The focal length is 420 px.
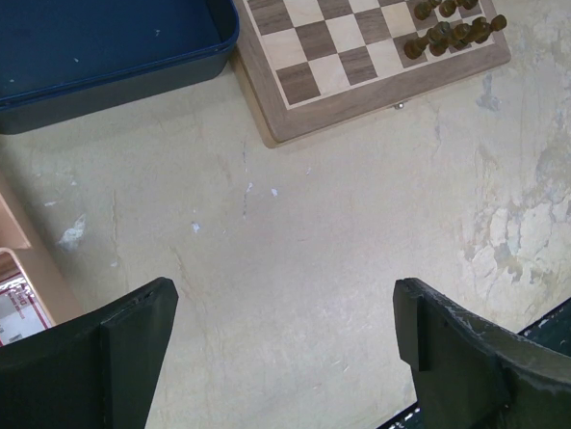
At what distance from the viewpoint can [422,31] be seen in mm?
388

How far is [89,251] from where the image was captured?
0.304 m

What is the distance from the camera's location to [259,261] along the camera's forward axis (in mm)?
344

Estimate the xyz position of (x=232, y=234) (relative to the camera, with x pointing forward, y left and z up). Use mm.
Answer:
(339, 42, -16)

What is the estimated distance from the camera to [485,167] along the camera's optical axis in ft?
1.422

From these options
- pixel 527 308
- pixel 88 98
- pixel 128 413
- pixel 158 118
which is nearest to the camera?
pixel 128 413

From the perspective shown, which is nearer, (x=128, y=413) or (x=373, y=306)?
(x=128, y=413)

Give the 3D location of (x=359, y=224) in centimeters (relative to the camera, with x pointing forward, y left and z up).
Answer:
(37.8, -6.9, -0.9)

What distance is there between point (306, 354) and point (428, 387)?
25.0cm

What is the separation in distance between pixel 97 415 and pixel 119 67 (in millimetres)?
285

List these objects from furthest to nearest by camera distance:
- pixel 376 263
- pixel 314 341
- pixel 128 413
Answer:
pixel 376 263 > pixel 314 341 > pixel 128 413

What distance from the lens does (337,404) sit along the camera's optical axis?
357 millimetres

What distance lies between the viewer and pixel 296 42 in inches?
13.48

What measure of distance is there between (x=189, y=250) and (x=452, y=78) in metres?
0.296

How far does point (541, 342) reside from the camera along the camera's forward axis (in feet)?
1.431

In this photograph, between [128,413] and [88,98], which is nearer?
[128,413]

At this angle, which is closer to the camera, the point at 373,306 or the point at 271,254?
the point at 271,254

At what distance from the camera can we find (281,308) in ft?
1.140

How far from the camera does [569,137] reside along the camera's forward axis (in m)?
0.482

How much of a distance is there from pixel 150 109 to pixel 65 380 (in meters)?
0.275

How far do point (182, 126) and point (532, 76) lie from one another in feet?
1.338

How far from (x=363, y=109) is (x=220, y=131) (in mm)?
125

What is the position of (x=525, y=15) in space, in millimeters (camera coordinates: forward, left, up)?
(472, -285, 236)
